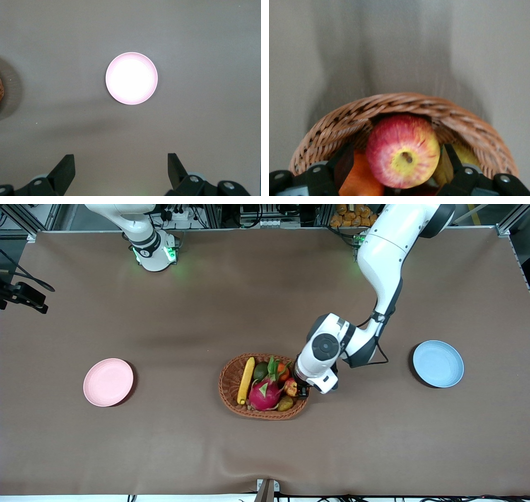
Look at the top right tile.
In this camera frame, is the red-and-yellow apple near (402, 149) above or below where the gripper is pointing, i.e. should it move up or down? up
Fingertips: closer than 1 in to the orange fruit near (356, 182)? no
